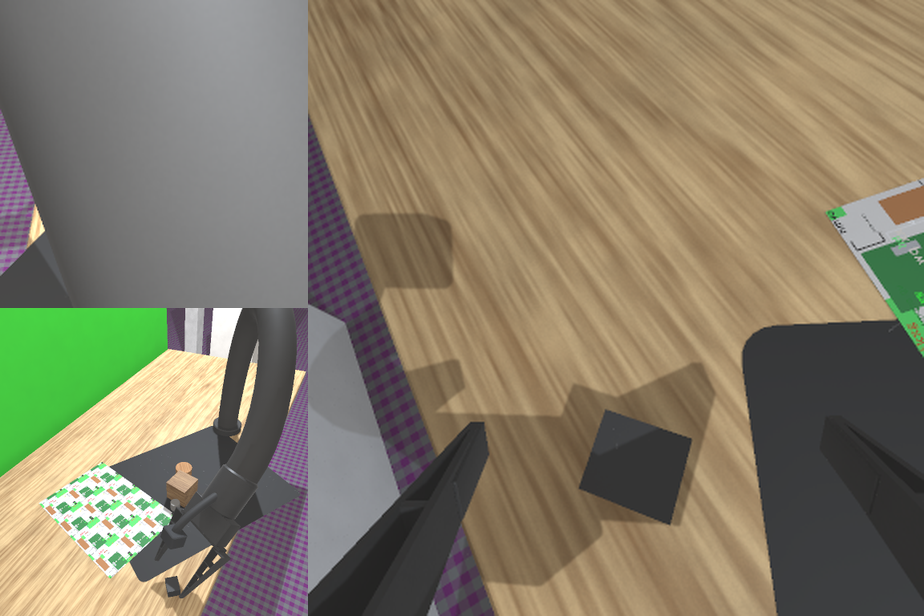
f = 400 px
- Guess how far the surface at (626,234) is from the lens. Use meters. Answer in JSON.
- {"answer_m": 0.179}
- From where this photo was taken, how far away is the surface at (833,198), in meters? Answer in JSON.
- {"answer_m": 0.175}
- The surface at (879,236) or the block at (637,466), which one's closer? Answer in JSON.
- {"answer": "block at (637,466)"}
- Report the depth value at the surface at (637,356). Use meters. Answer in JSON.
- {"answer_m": 0.157}
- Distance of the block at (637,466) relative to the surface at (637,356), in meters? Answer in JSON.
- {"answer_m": 0.047}
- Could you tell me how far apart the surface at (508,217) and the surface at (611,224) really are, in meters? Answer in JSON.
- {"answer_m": 0.050}
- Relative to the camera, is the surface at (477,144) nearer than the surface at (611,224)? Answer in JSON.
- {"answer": false}
